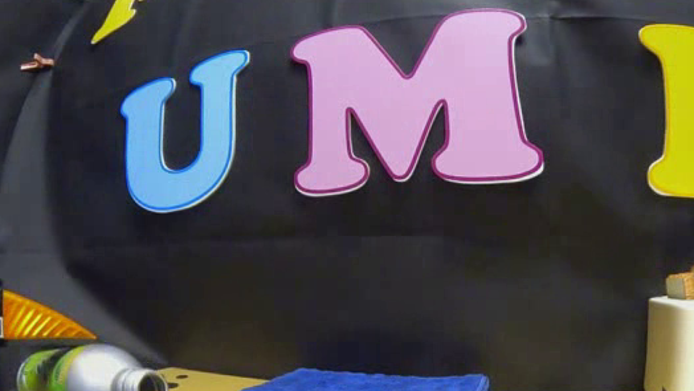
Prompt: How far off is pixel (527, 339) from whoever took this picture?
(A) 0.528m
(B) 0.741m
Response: (A)

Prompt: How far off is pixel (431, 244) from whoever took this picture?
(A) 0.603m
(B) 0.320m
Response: (A)

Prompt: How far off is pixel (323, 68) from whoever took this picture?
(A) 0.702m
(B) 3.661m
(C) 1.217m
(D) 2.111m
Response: (A)

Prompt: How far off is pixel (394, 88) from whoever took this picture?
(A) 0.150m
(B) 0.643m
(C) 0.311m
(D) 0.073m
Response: (B)

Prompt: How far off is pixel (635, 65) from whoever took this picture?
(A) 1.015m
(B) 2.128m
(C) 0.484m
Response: (C)

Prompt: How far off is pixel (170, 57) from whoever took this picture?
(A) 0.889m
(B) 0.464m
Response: (A)

